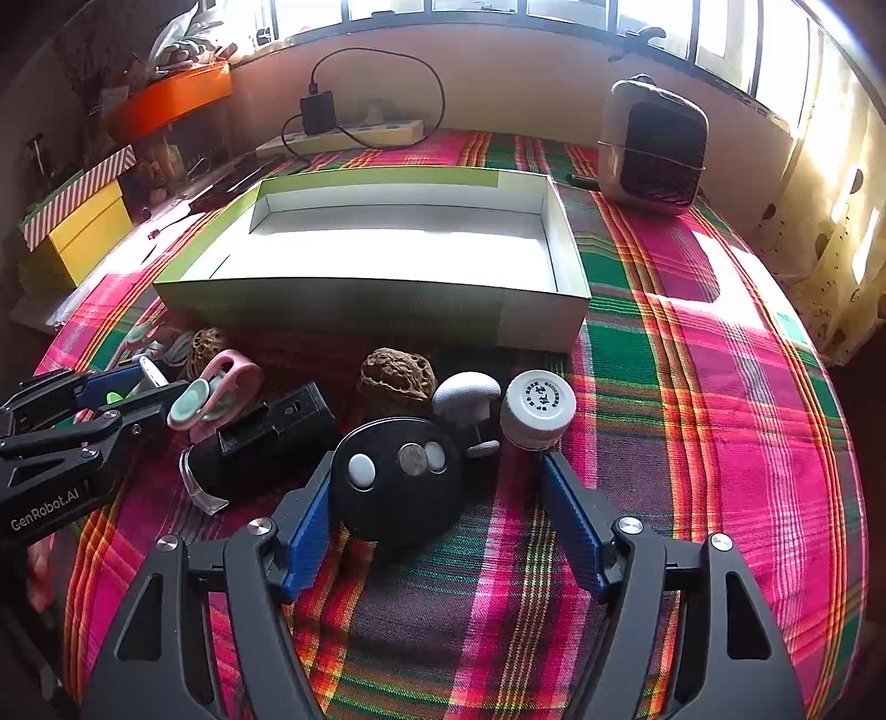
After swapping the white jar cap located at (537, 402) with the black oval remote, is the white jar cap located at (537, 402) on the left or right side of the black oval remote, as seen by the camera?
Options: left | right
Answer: left
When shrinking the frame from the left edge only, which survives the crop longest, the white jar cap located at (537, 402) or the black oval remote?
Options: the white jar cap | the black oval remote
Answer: the white jar cap
